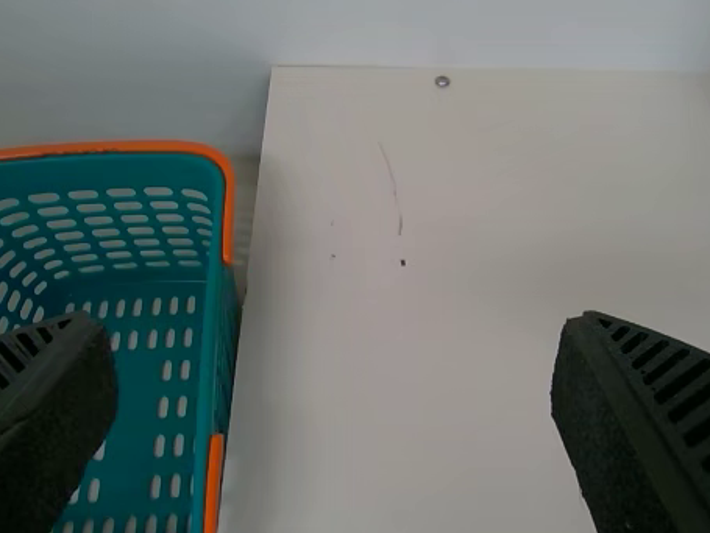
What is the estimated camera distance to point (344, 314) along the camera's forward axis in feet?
1.576

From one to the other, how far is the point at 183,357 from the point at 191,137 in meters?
0.267

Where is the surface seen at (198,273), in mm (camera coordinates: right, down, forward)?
(-155, 7, 614)

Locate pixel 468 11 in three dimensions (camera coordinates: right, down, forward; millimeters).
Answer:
(102, -229, 544)

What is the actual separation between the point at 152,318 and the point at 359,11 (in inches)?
13.65

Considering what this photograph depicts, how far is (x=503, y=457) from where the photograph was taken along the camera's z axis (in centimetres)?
42.6

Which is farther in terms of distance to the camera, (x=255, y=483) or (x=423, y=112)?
(x=423, y=112)

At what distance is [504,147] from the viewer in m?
0.555

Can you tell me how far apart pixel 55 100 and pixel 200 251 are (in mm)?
243

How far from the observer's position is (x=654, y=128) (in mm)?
563

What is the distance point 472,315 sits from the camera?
47.8 cm

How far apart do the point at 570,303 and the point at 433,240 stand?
0.400ft

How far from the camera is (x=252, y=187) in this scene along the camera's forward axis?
0.584m

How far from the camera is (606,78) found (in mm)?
592

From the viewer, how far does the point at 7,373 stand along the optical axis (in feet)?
0.303

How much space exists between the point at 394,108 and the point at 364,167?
7.5 centimetres

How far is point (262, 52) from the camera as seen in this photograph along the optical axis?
0.593 m

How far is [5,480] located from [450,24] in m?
0.555

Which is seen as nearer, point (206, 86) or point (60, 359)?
point (60, 359)

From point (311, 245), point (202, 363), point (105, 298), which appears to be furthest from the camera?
point (105, 298)

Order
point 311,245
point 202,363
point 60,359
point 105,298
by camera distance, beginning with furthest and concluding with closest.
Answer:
point 105,298
point 311,245
point 202,363
point 60,359

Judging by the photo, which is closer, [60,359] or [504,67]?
[60,359]

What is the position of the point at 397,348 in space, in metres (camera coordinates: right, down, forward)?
(0.033, 0.063, 0.466)
